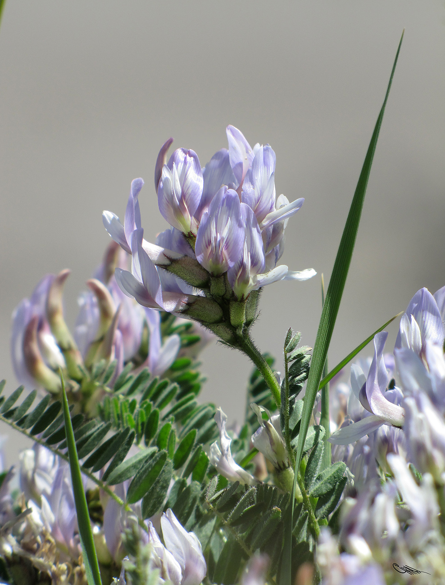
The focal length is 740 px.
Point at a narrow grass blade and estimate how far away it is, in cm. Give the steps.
Pixel: (340, 280)
Opposite edges: (296, 461), (401, 37)
Apparent size = √((401 - 296)² + (461 - 37)²) = 437 px
Actual size ≈ 5.6 cm
Depth = focal length × actual size / apparent size = 740 × 5.6 / 437 = 9.5 cm
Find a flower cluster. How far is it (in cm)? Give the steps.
Pixel: (208, 234)
Opposite edges: (170, 310), (256, 145)
Apparent size = √((256 - 170)² + (310 - 145)²) = 186 px
Actual size ≈ 2.6 cm
Depth = focal length × actual size / apparent size = 740 × 2.6 / 186 = 10.3 cm
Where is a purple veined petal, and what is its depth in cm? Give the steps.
Pixel: (247, 255)
Opposite edges: (240, 298), (252, 210)
Apparent size = √((252 - 240)² + (298 - 210)²) = 89 px
Actual size ≈ 1.2 cm
Depth = focal length × actual size / apparent size = 740 × 1.2 / 89 = 10.0 cm
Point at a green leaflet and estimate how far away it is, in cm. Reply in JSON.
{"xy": [145, 476], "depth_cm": 10.2}
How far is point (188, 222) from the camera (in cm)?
10.5
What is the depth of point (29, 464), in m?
0.129
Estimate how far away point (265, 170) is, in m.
0.101
